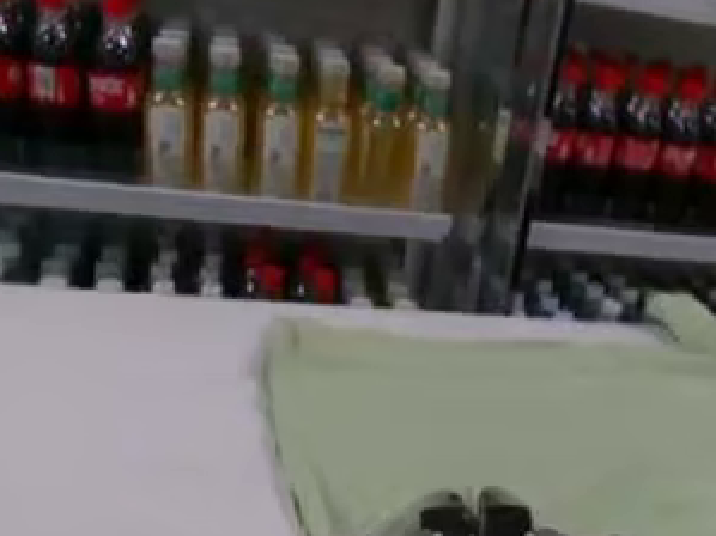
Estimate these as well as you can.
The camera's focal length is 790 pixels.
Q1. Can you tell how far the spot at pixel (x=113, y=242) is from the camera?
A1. Around 50.6 inches.

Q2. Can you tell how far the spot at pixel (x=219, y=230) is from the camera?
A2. Around 50.2 inches.

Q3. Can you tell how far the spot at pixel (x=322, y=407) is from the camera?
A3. Around 19.2 inches.

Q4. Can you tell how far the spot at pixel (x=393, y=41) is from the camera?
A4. Around 55.6 inches.

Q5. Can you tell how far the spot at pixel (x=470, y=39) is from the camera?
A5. Around 42.8 inches.

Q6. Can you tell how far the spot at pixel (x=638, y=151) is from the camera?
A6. Around 46.9 inches.

